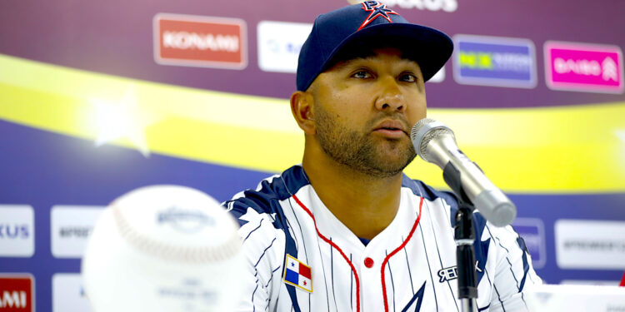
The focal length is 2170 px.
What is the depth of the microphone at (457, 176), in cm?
229.3
